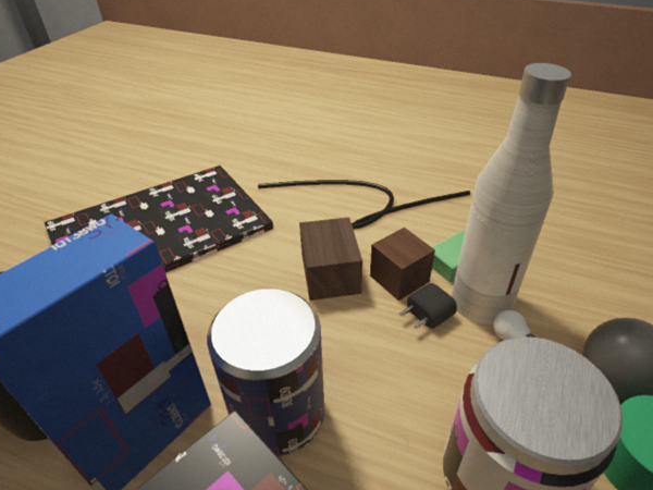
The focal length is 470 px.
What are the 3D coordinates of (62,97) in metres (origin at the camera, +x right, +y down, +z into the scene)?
(-0.456, -0.255, 0.842)

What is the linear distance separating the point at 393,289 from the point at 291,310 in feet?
0.569

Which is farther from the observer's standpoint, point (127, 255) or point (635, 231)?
point (635, 231)

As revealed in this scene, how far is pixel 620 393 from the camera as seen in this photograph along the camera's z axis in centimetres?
35.3

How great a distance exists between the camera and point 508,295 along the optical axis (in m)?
0.420

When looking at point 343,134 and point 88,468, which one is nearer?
point 88,468

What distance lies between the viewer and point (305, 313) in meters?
0.317

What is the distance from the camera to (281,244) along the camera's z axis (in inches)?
21.18

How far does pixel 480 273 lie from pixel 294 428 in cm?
20.3

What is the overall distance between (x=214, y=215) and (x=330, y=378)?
0.838 feet

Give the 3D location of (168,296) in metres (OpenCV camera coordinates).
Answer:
(-0.098, 0.032, 0.300)

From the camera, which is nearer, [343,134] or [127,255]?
[127,255]

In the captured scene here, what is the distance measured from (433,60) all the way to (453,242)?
55.3cm

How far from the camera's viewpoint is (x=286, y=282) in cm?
49.3

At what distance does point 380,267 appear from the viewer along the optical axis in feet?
1.545

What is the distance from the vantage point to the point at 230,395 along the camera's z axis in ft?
1.020

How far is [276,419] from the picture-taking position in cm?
31.8
